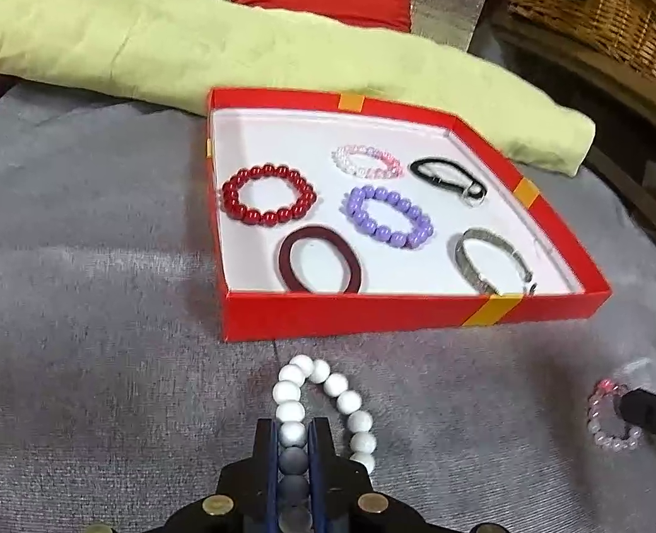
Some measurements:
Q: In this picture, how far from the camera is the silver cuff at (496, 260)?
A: 0.252 m
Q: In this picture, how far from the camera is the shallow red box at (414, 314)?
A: 0.180 m
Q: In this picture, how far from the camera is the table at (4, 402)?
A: 0.109 m
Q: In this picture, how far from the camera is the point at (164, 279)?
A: 0.181 m
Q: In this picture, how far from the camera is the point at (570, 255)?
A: 0.268 m
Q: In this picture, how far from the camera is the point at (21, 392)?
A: 0.116 m
